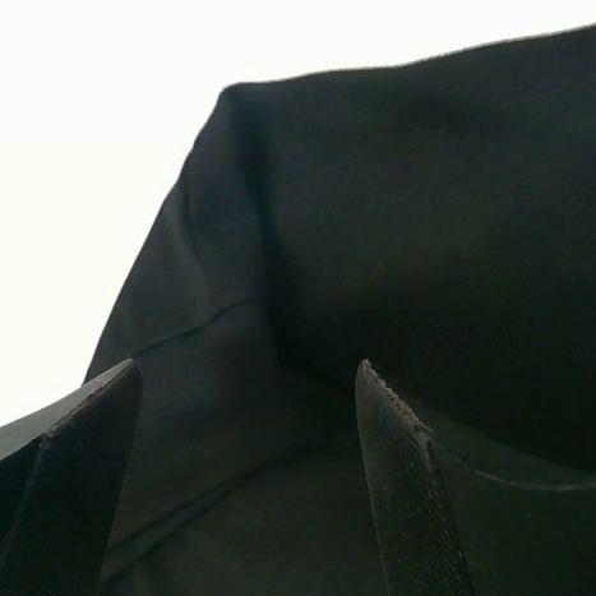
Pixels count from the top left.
<question>Looking down the gripper's axis, how far ahead of the tips is the clothing @ (451, 220)? Roughly is fine. Write numbers in words.</question>
<answer>five centimetres</answer>
<question>gripper to the clothing @ (451, 220): go left or go right?</question>
<answer>right</answer>
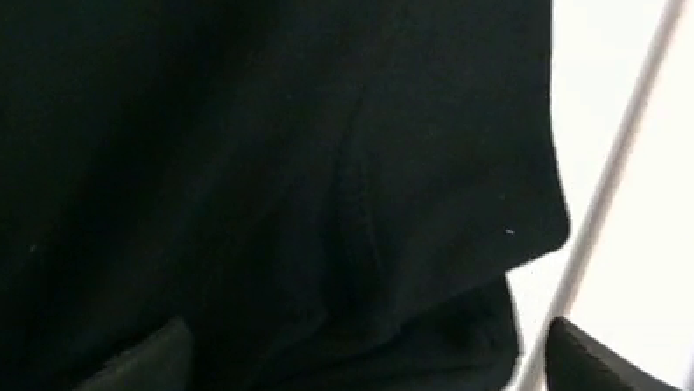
<question>Looking down the gripper's axis, how far ahead of the tips is the clothing @ (212, 78)? Roughly is fine. Write numbers in words.</question>
<answer>three centimetres</answer>
<question>gripper to the clothing @ (212, 78): go left or go right?</question>
<answer>left</answer>
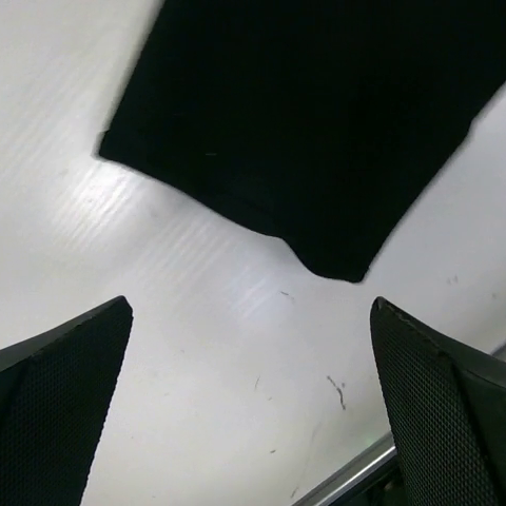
<question>Looking down the gripper's axis, how far ahead of the tips is the clothing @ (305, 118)? Roughly is fine. Write numbers in words.</question>
<answer>twelve centimetres</answer>
<question>gripper to the clothing: go left or go right?</question>
<answer>right</answer>
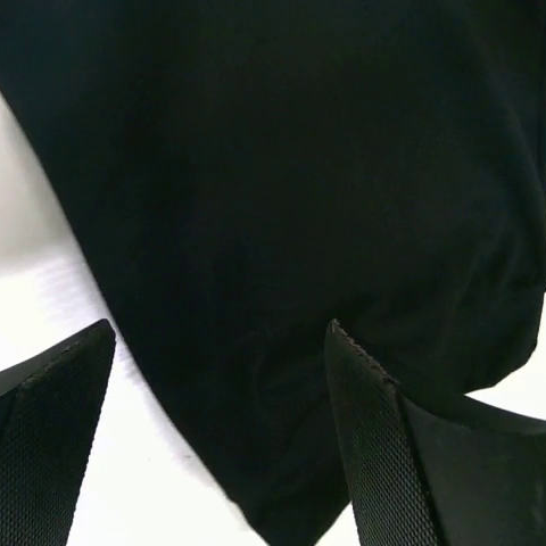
<question>Looking down the gripper's axis, how far ahead of the tips is the clothing? Roughly is fine. Write numbers in words.</question>
<answer>ten centimetres</answer>
<question>gripper to the clothing: go left or go right?</question>
<answer>right</answer>
